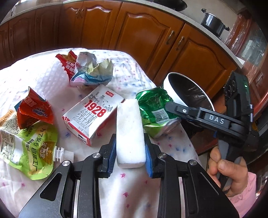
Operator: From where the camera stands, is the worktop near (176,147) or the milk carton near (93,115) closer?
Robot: The milk carton.
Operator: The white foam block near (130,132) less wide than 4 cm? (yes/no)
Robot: Yes.
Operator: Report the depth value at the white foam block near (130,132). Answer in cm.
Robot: Approx. 10.6 cm.
